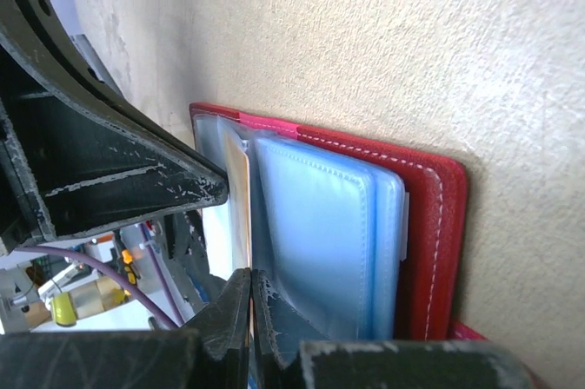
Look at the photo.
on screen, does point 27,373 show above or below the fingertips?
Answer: Below.
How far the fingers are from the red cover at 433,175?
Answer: ~3.4 inches.
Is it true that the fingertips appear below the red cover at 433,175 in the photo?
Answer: Yes.
